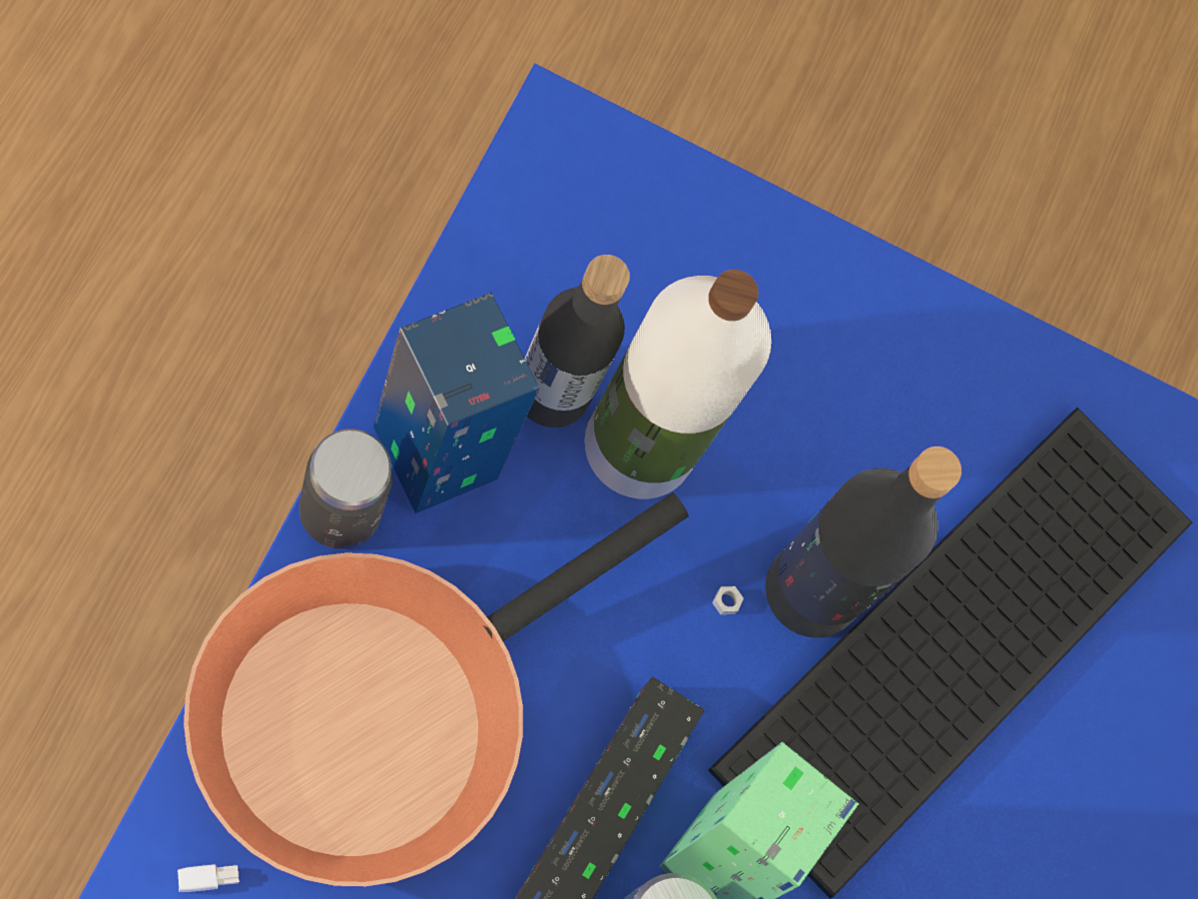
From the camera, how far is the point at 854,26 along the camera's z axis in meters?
2.724

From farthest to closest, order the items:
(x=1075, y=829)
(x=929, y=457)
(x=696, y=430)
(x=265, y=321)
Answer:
1. (x=265, y=321)
2. (x=1075, y=829)
3. (x=696, y=430)
4. (x=929, y=457)

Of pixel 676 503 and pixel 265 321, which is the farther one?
pixel 265 321

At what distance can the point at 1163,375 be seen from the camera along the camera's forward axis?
264.8 cm

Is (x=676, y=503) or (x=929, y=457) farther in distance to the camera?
(x=676, y=503)

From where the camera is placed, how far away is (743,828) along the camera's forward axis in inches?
57.44

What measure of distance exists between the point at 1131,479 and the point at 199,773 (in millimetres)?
769

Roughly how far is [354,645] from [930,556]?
452mm

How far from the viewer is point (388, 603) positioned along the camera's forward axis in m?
1.658

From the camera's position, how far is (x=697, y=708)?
164.7 centimetres

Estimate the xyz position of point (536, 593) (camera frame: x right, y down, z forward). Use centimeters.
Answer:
(-4.6, 10.5, 163.7)

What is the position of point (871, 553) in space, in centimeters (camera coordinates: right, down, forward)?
(18.6, 7.1, 153.6)

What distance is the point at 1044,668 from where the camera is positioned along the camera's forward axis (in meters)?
1.732

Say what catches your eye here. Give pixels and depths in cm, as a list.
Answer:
- bottle [860,544]: 153.7 cm
- pan [369,708]: 163.5 cm

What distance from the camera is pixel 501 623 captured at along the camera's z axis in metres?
1.631

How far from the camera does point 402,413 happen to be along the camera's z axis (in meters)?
1.606

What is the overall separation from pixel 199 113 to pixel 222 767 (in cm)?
112.7

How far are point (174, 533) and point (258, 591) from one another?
78.5 cm
